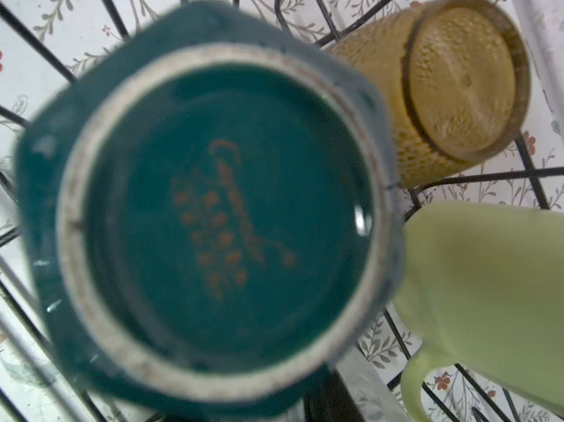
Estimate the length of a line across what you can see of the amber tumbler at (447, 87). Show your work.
Real size ≈ 5.4 cm
Opposite edges: (404, 9), (488, 159)
Apparent size = √((488 − 404)² + (159 − 9)²) = 172 px
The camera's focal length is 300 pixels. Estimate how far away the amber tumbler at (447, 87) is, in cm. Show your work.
Depth = focal length × real size / apparent size = 300 × 5.4 / 172 = 9.4 cm
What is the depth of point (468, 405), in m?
0.238
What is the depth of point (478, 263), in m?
0.138
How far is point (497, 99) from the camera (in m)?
0.100
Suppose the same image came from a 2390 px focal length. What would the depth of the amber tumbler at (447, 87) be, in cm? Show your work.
Depth = focal length × real size / apparent size = 2390 × 5.4 / 172 = 75.0 cm
